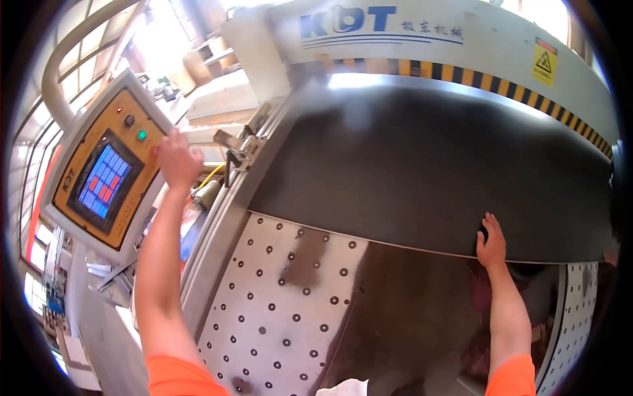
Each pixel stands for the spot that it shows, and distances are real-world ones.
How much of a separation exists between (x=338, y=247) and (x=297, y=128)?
532 mm

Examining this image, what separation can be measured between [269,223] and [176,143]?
37.9cm

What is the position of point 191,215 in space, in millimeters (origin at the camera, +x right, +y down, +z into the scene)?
(-567, 107, 776)

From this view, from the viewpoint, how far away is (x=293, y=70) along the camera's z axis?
32.85 inches

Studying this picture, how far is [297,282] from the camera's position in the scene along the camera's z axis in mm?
499

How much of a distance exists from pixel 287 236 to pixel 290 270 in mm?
105

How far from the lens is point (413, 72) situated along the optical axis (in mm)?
714

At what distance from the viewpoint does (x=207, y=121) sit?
1233 mm

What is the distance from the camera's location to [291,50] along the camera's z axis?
0.724 meters

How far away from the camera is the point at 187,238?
677 millimetres

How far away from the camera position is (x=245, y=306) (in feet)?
1.603

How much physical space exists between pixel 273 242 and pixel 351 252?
0.231m

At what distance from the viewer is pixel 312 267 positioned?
0.513 meters

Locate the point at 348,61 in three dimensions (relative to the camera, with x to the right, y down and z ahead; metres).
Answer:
(0.139, -0.594, 0.780)

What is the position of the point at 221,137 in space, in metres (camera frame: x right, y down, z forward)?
(-0.340, -0.194, 0.640)

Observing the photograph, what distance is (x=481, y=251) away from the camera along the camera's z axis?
380mm
